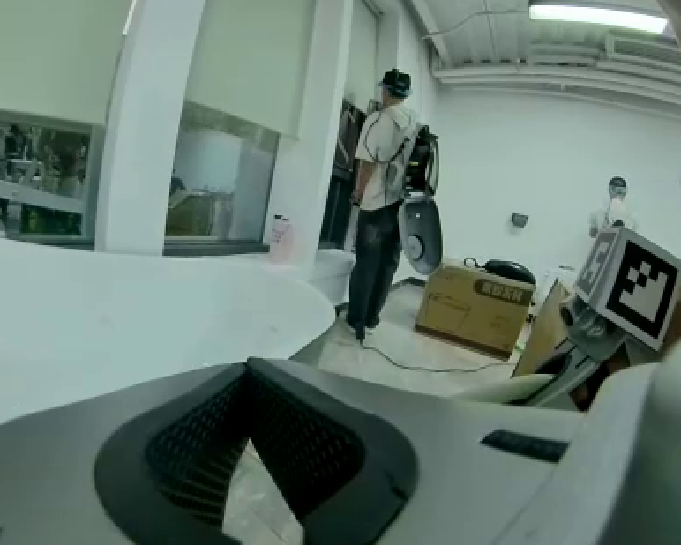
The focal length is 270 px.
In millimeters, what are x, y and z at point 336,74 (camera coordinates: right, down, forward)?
(40, -1057, 1233)

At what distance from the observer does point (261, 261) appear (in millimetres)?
1383

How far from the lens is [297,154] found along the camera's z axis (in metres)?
1.412

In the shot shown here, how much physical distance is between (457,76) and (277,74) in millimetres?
2579

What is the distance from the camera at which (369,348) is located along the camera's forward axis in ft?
5.557

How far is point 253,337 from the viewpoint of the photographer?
901mm

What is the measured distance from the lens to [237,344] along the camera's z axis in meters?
0.877

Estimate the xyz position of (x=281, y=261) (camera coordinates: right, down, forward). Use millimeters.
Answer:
(-317, -54, 1435)

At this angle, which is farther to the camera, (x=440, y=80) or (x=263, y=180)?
(x=440, y=80)

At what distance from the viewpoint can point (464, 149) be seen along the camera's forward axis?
119.13 inches

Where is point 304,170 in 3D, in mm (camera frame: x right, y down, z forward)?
(-183, -570, 1415)

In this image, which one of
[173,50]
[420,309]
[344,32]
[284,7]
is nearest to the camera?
[173,50]

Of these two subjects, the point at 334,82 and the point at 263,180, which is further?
the point at 263,180

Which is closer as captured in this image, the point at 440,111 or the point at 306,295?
the point at 306,295

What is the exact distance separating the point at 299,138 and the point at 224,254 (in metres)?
0.785

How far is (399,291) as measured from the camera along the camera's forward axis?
10.000 ft

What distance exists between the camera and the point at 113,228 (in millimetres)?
598

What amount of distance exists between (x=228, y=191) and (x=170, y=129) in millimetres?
707

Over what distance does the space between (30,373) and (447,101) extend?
4.112 meters

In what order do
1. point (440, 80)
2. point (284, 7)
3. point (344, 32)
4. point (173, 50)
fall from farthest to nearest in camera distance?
point (440, 80) → point (344, 32) → point (284, 7) → point (173, 50)

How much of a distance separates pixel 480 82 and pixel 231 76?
9.971 feet

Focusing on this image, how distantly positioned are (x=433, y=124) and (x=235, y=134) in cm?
259.7

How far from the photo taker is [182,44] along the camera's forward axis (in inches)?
22.06
